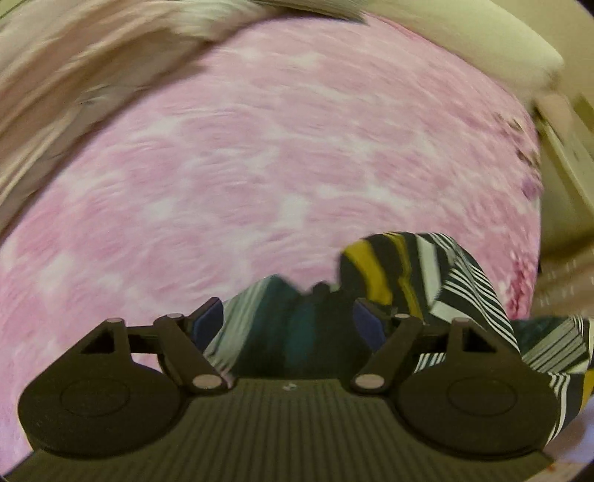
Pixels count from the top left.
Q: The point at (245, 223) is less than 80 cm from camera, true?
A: yes
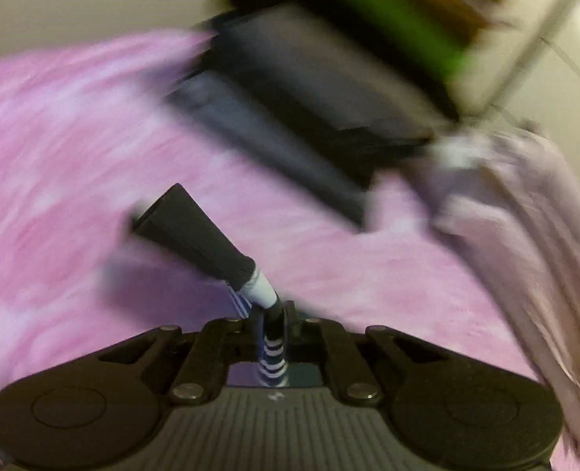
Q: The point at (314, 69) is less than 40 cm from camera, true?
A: yes
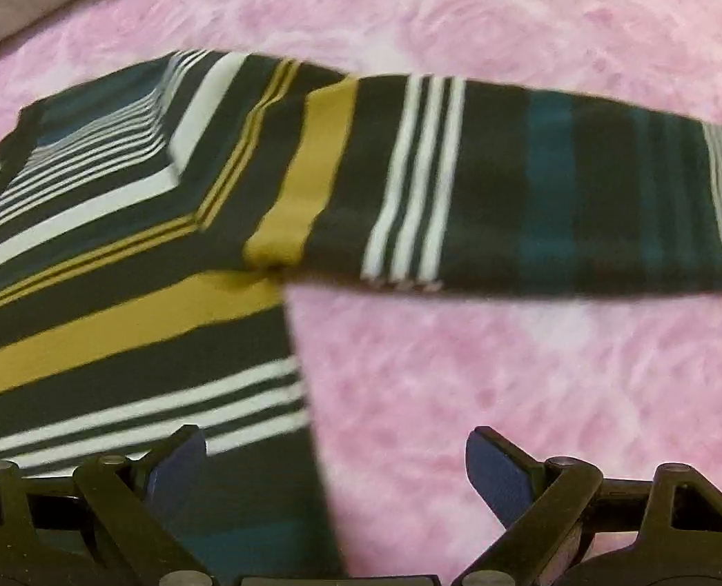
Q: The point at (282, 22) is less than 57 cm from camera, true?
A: yes
